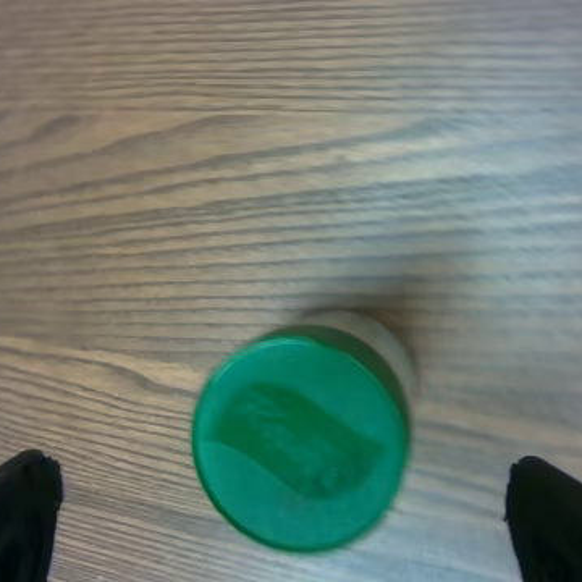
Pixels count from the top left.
> Please work out how wide the green lid at column 301, row 414 is.
6.0cm
> Tell me the distance from the viewpoint to the green lid at column 301, row 414.
14.2cm
